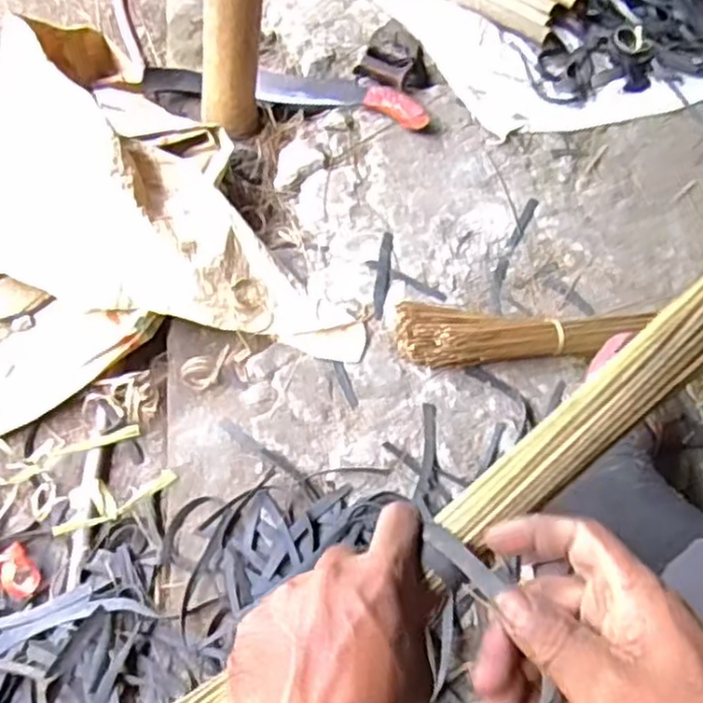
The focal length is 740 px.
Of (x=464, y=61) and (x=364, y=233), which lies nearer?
(x=364, y=233)

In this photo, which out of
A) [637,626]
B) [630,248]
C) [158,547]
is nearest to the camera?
[637,626]

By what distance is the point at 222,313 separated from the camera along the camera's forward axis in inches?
35.77

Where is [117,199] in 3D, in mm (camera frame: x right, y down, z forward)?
(-278, -180, 879)

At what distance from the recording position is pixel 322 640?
33.3cm

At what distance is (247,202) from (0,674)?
666mm

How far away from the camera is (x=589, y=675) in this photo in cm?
29.1

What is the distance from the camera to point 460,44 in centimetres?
124.4

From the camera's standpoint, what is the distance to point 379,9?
4.129 ft

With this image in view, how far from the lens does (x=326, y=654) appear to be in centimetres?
33.0

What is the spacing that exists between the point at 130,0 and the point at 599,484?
1173mm

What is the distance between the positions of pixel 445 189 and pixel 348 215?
153 mm

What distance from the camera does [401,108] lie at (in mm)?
1100

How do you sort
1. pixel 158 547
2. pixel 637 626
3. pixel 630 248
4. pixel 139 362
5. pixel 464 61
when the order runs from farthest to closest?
1. pixel 464 61
2. pixel 630 248
3. pixel 139 362
4. pixel 158 547
5. pixel 637 626

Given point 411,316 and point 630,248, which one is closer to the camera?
point 411,316

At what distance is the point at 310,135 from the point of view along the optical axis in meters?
1.117

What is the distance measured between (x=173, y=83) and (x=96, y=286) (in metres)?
0.435

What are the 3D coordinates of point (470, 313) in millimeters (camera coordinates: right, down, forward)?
(152, -48, 944)

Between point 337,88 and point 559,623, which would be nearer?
point 559,623

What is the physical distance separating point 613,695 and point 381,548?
12.5 cm

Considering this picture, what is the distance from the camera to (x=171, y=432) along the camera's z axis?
89.3cm

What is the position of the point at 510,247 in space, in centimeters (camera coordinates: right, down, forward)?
(22.4, -14.7, 104.4)

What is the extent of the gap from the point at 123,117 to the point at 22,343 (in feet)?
1.105
